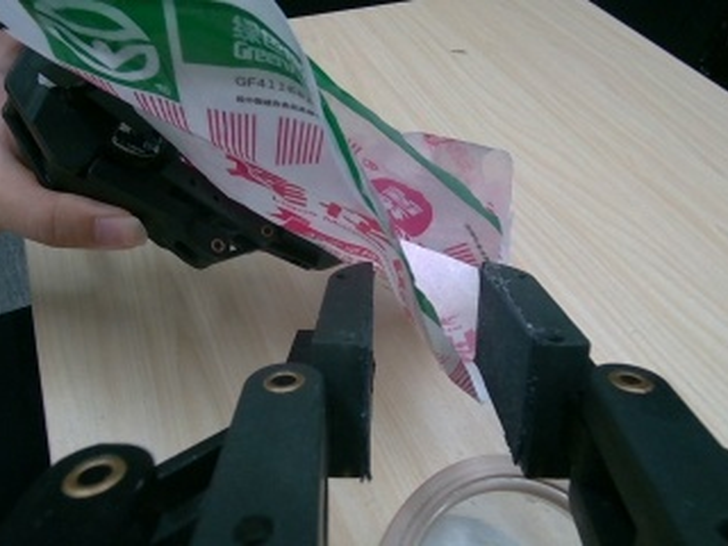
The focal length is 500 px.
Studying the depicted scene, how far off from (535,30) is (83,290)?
1.594ft

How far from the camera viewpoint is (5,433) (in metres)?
0.296

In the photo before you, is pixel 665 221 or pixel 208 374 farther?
pixel 665 221

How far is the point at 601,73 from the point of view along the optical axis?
1.525 ft

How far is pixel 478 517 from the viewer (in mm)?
217

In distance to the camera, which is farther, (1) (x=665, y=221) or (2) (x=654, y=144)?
(2) (x=654, y=144)

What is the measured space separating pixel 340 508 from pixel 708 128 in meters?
0.439

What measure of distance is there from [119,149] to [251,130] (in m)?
0.069

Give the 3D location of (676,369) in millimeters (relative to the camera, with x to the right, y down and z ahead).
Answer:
(176, 55, 270)

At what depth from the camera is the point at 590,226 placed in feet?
1.102

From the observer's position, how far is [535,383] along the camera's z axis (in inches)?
2.93

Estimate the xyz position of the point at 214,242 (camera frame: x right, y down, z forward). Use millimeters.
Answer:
(-57, -12, 191)

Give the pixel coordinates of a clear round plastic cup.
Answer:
[472, 503]

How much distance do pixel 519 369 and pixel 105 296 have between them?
26.2cm

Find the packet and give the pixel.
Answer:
[437,283]

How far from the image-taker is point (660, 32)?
1.343 m

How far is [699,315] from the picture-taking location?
11.58 inches

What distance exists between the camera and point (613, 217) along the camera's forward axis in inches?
13.48

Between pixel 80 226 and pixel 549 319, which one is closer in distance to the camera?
pixel 549 319
